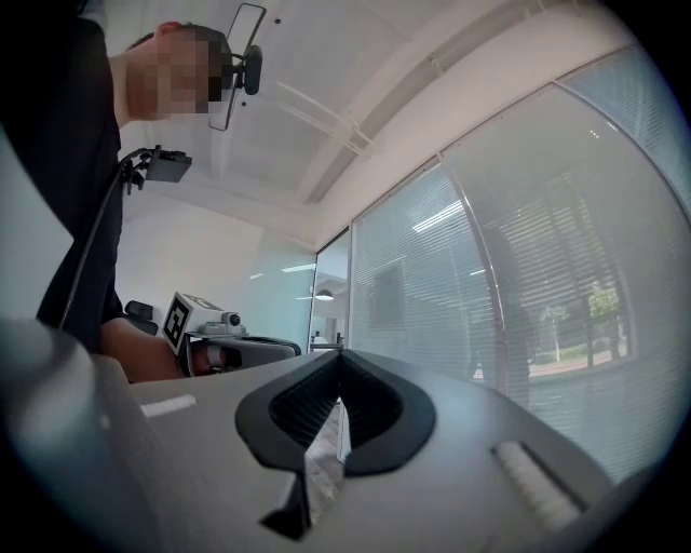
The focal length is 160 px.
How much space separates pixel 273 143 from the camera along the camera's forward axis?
1729mm

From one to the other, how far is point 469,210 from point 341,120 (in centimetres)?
179.0

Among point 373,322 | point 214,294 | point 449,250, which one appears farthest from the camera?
point 214,294

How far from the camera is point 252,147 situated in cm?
173.1

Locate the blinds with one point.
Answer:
(519, 291)

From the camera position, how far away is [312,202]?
8.400 feet

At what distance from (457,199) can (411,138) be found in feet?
2.79

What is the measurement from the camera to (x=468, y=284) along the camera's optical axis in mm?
635

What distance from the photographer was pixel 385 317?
3.309ft

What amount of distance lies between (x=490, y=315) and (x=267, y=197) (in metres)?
2.66

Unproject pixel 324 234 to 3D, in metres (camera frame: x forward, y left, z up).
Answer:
(2.118, 0.239, 0.455)

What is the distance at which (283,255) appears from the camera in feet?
6.44

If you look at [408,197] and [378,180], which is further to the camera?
[378,180]

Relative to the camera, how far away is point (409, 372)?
0.07 m

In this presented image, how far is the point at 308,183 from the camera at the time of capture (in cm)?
226.9

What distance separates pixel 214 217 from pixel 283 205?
97.6 cm

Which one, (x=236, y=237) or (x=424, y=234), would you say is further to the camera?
(x=236, y=237)

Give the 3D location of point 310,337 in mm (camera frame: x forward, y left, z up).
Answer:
(1846, 382, -807)
